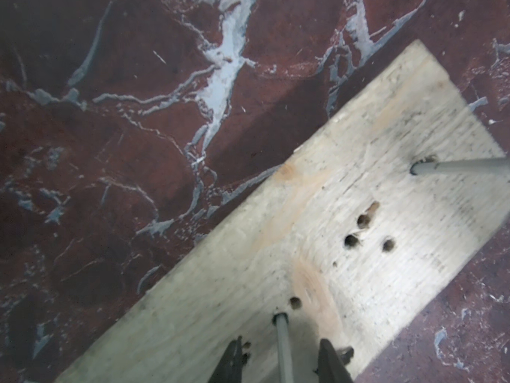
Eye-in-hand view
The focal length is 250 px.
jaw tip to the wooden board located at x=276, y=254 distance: 3.3 centimeters
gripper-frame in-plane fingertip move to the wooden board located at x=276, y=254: left 0.1 centimeters / up 2.8 centimeters
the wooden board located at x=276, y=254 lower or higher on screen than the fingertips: higher
